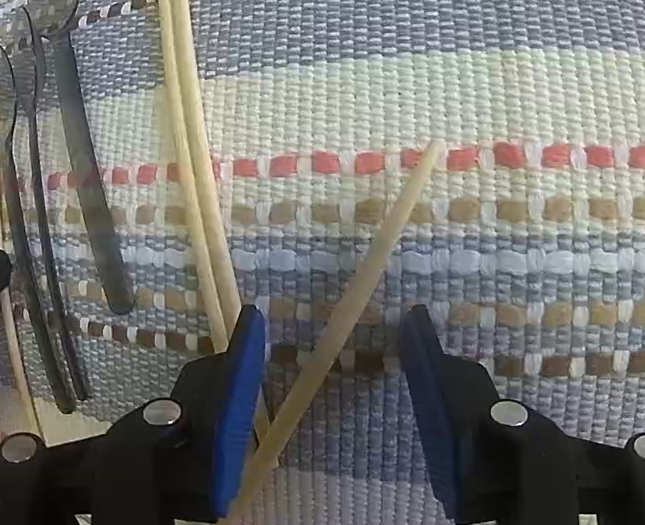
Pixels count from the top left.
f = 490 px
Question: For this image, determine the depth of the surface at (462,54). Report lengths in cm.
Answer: 12.0

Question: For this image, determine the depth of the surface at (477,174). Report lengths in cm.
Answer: 12.0

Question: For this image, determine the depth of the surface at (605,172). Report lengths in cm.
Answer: 10.9

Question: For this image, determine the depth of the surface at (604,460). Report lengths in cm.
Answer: 7.0

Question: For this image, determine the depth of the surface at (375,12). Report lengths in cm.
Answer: 12.7

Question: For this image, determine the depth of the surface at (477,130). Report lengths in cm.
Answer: 12.0

